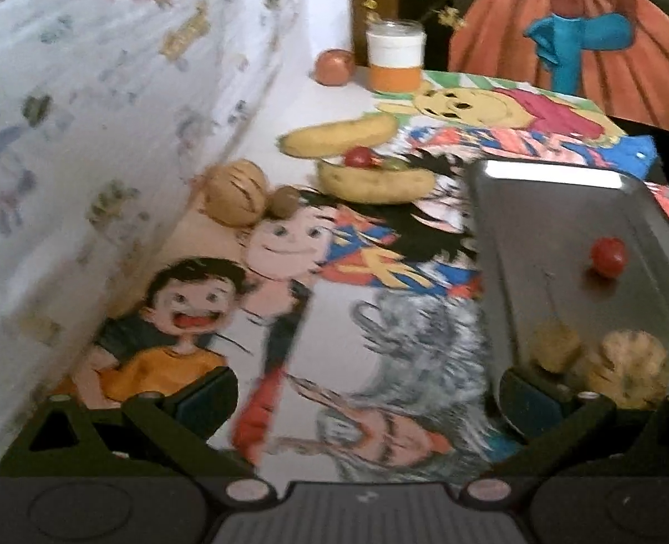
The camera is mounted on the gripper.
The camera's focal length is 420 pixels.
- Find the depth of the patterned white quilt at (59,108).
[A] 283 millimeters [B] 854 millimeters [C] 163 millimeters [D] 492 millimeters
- C
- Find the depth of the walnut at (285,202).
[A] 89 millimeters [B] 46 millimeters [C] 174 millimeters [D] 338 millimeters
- D
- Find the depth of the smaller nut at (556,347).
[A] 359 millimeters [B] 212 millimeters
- B
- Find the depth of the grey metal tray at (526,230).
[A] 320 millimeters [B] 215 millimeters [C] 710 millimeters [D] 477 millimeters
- A
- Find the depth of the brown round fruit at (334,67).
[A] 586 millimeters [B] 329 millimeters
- A
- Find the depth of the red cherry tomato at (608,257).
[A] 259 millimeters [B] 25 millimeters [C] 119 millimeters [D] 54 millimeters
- A
